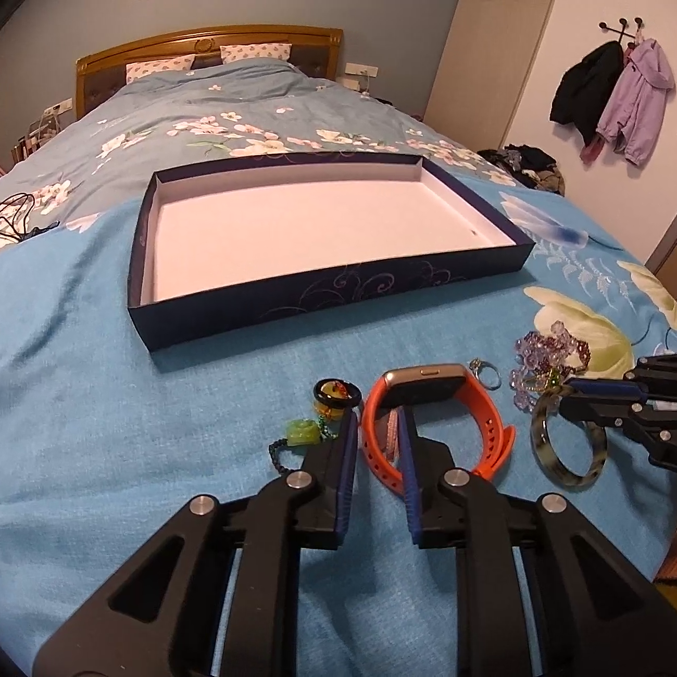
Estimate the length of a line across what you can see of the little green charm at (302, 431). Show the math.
Real span ≈ 1.4 cm
Edges: (286, 433), (320, 430)
Span in the image = sqrt((320 - 286)^2 + (433 - 430)^2) = 34 px
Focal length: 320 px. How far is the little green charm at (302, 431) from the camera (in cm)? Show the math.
Depth = focal length * real span / span in the image = 320 * 1.4 / 34 = 13.2 cm
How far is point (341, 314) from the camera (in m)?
0.19
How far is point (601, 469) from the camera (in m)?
0.15
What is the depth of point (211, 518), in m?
0.06
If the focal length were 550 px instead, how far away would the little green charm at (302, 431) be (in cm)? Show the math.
Depth = focal length * real span / span in the image = 550 * 1.4 / 34 = 22.6 cm
